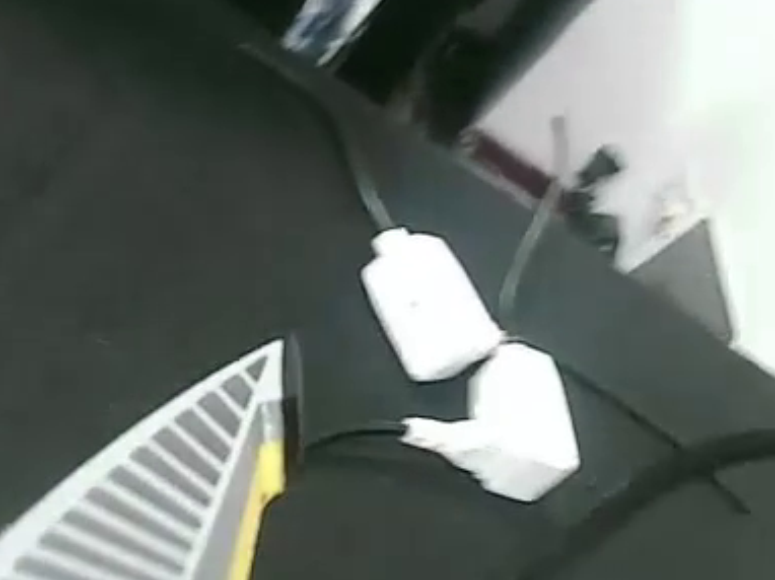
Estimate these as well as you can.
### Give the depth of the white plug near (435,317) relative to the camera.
Close to 12.9 inches.

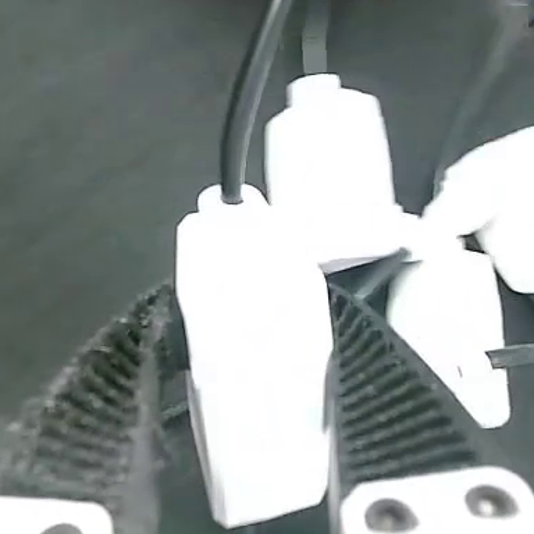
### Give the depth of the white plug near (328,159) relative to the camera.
Close to 7.4 inches.

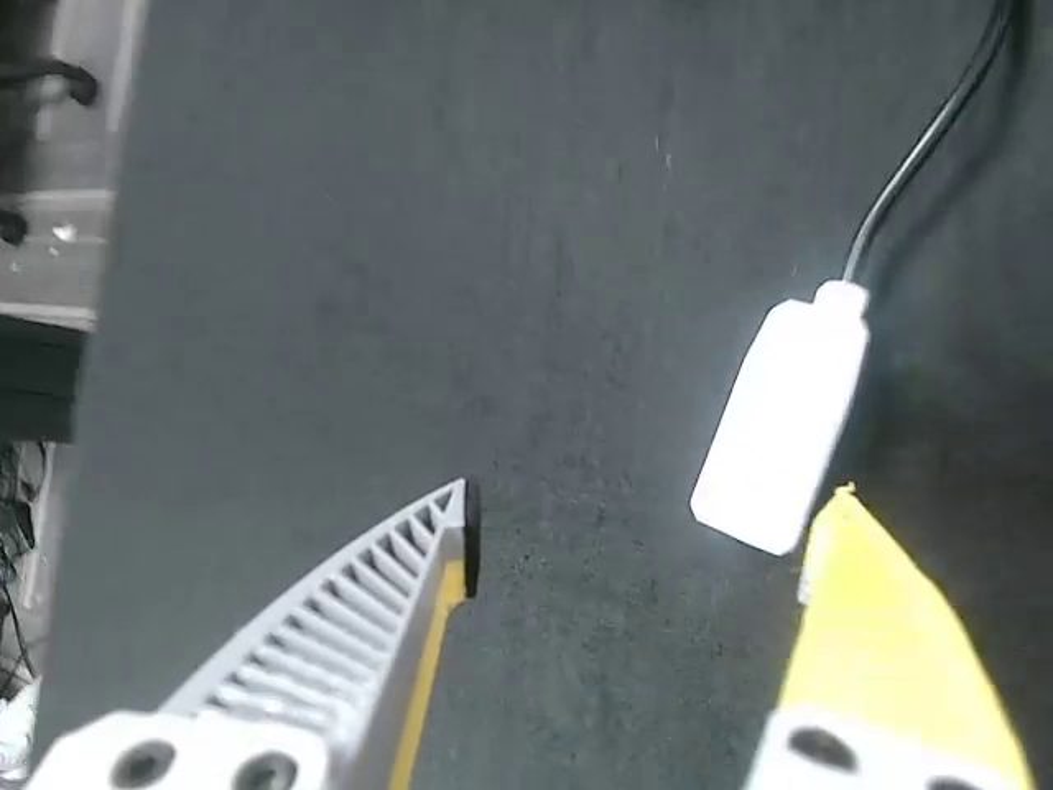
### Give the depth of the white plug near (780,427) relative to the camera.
Close to 5.8 inches.

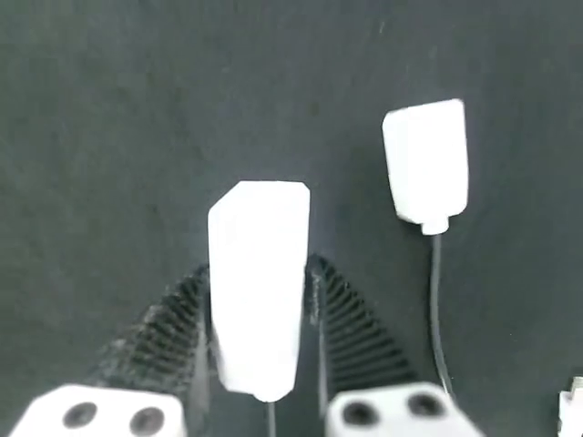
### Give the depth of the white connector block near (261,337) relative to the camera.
Close to 4.5 inches.

